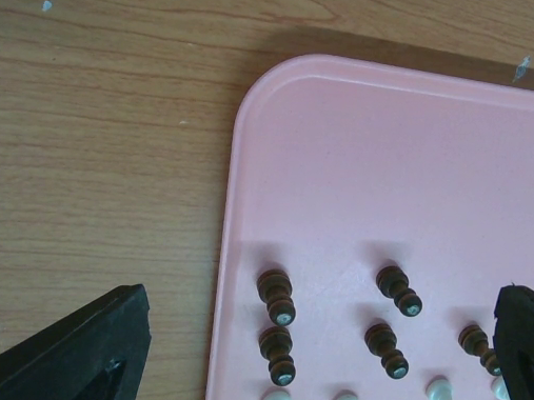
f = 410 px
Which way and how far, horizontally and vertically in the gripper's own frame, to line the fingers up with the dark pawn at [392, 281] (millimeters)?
The sideways and vertical offset from the gripper's axis to the dark pawn at [392, 281] is 35 millimeters right and 67 millimeters down.

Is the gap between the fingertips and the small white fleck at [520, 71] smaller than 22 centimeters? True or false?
true

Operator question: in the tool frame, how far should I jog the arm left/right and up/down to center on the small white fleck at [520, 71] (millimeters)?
It's 98 millimeters right and 27 millimeters up in the gripper's frame.

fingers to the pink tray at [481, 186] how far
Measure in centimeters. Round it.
It measures 15 centimeters.

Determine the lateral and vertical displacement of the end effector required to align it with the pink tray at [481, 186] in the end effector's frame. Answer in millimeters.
The sideways and vertical offset from the gripper's axis to the pink tray at [481, 186] is 82 millimeters right and 29 millimeters down.

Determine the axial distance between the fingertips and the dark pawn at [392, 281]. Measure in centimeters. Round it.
The dark pawn at [392, 281]: 9 centimeters.

